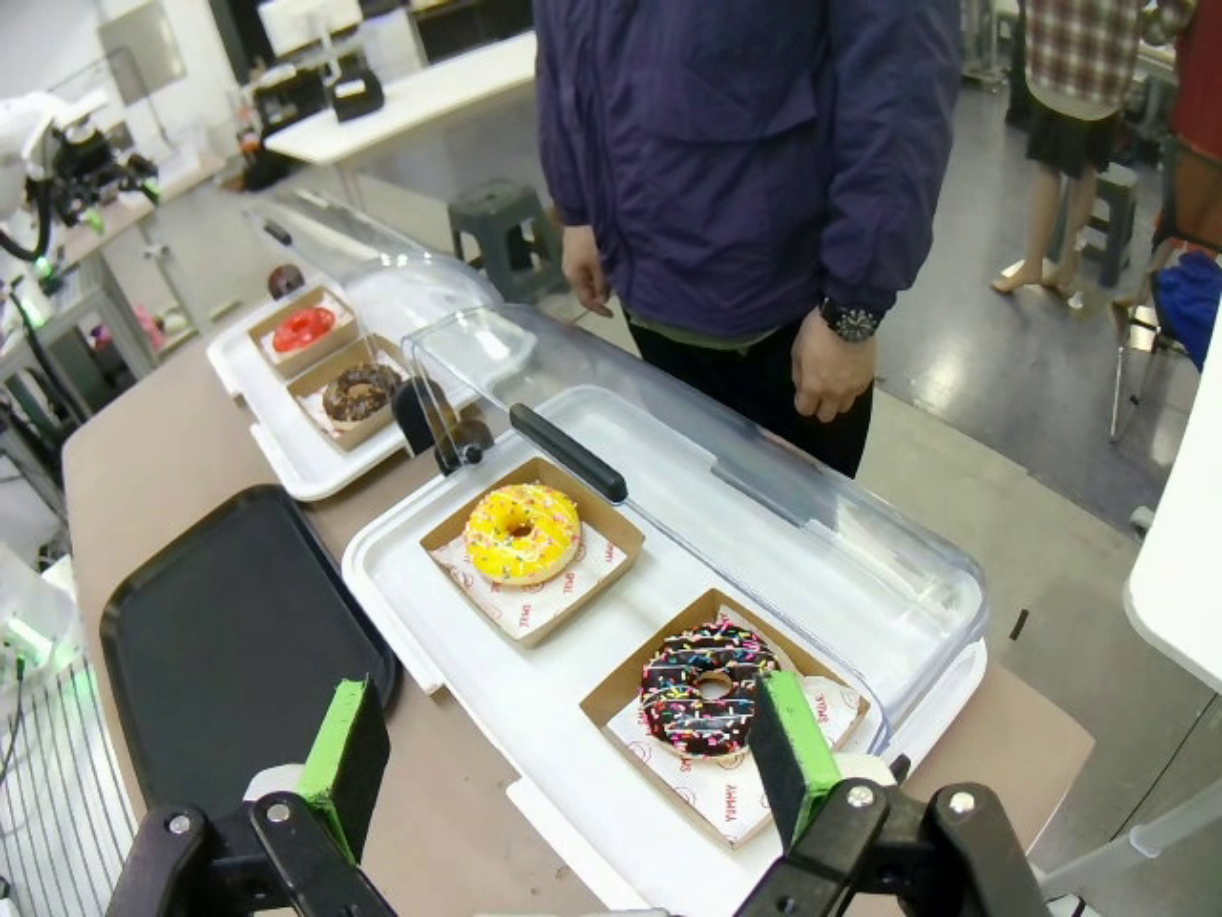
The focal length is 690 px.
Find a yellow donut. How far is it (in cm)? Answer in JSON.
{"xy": [524, 530], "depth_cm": 56.4}
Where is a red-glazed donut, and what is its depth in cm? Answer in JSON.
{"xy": [302, 325], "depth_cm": 86.3}
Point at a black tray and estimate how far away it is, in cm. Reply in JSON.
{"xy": [235, 631], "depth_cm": 56.1}
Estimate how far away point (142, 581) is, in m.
0.623
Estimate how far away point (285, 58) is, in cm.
326.1
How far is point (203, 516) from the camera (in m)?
0.659
